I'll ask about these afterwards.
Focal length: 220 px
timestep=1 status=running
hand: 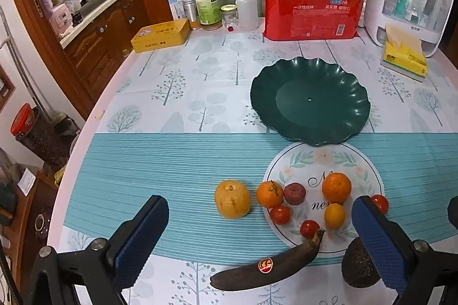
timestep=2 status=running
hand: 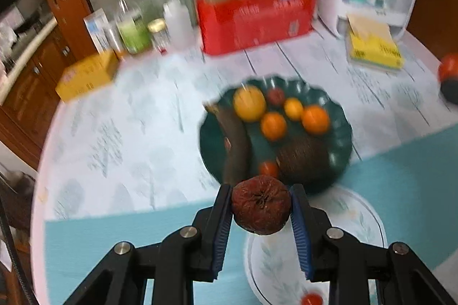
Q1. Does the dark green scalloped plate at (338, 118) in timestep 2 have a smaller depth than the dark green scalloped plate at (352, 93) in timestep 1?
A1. Yep.

